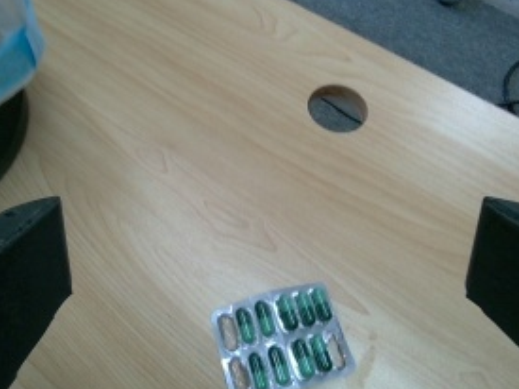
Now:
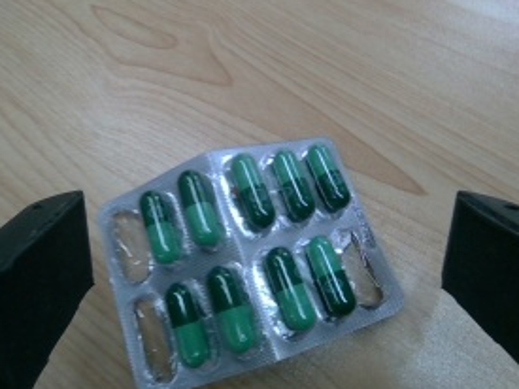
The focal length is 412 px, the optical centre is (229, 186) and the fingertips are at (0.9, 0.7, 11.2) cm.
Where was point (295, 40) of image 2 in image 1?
[307, 227]
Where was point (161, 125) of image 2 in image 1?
[240, 270]
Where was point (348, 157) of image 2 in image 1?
[332, 293]
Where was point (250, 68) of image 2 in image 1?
[284, 242]
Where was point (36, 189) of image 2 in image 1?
[181, 301]
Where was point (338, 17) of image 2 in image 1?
[330, 215]
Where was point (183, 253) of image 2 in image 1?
[256, 339]
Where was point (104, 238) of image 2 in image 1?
[216, 328]
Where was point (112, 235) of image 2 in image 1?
[220, 327]
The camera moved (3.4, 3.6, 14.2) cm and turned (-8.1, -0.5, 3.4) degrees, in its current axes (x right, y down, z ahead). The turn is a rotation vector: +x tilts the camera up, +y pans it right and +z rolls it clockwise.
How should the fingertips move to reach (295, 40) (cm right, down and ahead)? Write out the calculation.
Match in image 1: (307, 227)
Lens distortion: small
Without the rotation = (307, 227) rotated by (8.1, 0.5, -3.4) degrees = (311, 164)
Parallax in y = 164 - 40 = 124 px
Pixels from centre = 164 - 186 = -22 px
Depth = (focal length * move down - pixels from centre * move ahead) / parallax = (412 * 3.6 - (-22) * 14.2) / 124 = (1483.2 - (-312.4)) / 124 = 1795.6 / 124 = 14.5 cm
Right of the camera = (x - centre x) * depth / focal length = (295 - 229) * 14.5 / 412 = 2.3 cm
Down from the camera = (y - centre y) * depth / focal length = (40 - 186) * 14.5 / 412 = -5.1 cm
From the fingertips = (right, down, depth) - fingertips = (2.3, -5.1, 14.5) - (0.9, 0.7, 11.2) = (1.4, -5.8, 3.3) cm
Between the fingers? no
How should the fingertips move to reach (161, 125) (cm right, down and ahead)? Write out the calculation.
Match in image 1: (240, 270)
Lens distortion: small
Without the rotation = (240, 270) rotated by (8.1, 0.5, -3.4) degrees = (247, 210)
Parallax in x = 247 - 161 = 86 px
Pixels from centre = 247 - 229 = 18 px
Depth = (focal length * move right - pixels from centre * move ahead) / parallax = (412 * 3.4 - 18 * 14.2) / 86 = (1400.8 - 255.6) / 86 = 1145.2 / 86 = 13.3 cm
Right of the camera = (x - centre x) * depth / focal length = (161 - 229) * 13.3 / 412 = -2.2 cm
Down from the camera = (y - centre y) * depth / focal length = (125 - 186) * 13.3 / 412 = -2.0 cm
From the fingertips = (right, down, depth) - fingertips = (-2.2, -2.0, 13.3) - (0.9, 0.7, 11.2) = (-3.1, -2.7, 2.1) cm
Between the fingers? no
